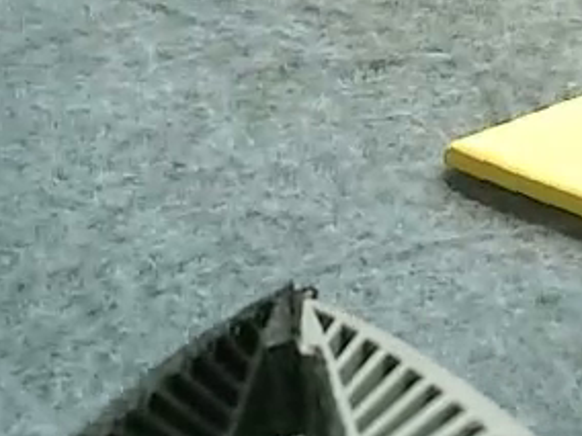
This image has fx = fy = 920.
### From this vantage point, how far off is the point at <1, 308>, in millimeters? No need to be exact. Leave out the unit.
200

### Distance, the point at <296, 430> to the point at <203, 82>, in millimeters? No need to be exact. Leave out the unit.
114

### For this image, determine the depth of the point at <365, 58>. Give it in millimeters. No need to be exact. Leave out the unit.
217

### Report the point-to-point distance between the point at <410, 52> and the point at <1, 308>. Give it in millimeters. No need to be exact. Leave out the unit.
108

### How much further away from here is the point at <203, 3> than the point at <279, 389>, in millimeters? No need to be exact. Leave out the unit.
107

### So how far away from us is the point at <203, 82> in this picture, in millimeters? No need to be exact. Leave out the unit.
218

